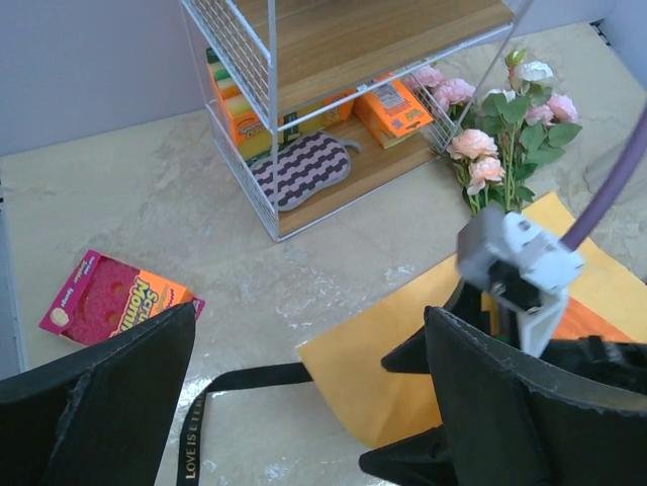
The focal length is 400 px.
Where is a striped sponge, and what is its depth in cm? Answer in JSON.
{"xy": [303, 167], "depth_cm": 56.9}
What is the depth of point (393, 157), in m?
0.62
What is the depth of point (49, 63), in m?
0.47
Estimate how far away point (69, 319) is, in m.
0.45
